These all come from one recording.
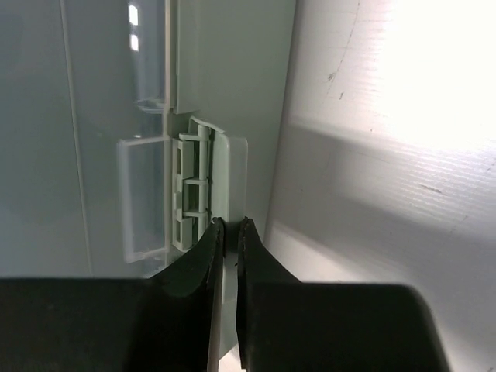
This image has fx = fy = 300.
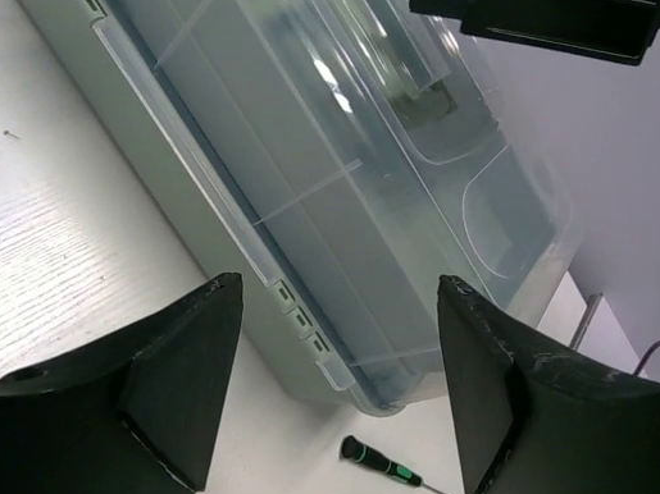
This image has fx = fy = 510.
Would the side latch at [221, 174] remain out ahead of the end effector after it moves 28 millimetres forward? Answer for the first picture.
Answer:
No
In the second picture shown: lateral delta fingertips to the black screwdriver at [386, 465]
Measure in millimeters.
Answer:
Around 33 millimetres right.
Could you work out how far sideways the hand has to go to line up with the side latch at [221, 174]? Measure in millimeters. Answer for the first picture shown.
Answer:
About 6 millimetres left, I think.
